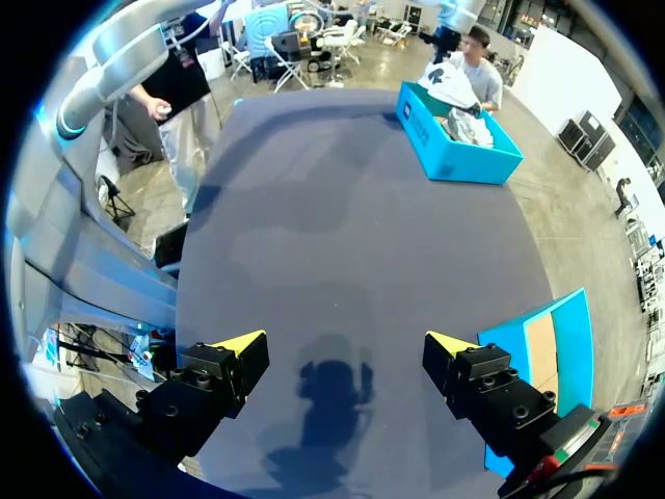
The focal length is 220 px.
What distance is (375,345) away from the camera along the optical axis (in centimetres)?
37.4

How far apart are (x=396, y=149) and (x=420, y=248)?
329mm

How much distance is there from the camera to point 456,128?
1.923 ft

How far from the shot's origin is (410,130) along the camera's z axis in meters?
0.587

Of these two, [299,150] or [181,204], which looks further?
[181,204]

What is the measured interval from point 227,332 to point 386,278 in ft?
1.099

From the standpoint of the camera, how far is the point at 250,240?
44.4 cm

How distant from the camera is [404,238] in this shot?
1.524ft

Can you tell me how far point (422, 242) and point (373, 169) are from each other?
0.764ft

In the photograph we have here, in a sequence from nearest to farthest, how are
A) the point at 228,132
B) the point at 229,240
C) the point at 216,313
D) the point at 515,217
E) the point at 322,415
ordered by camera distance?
the point at 322,415
the point at 216,313
the point at 229,240
the point at 515,217
the point at 228,132

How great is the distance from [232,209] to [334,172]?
273 millimetres

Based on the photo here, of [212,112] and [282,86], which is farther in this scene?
[282,86]

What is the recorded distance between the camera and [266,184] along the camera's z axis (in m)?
0.507

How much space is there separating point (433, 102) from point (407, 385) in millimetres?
897

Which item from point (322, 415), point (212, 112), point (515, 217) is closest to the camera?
point (322, 415)

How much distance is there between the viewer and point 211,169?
1.732 ft

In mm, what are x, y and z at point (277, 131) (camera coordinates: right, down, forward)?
(-222, -400, 600)

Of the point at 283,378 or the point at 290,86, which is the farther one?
the point at 290,86

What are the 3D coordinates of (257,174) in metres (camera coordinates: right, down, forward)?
(-0.239, -0.217, 0.521)

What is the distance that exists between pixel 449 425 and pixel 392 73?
4.120 meters

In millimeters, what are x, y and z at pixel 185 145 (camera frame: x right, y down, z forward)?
(-874, -599, 831)

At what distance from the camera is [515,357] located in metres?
0.262

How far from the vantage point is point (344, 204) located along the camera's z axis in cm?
49.2
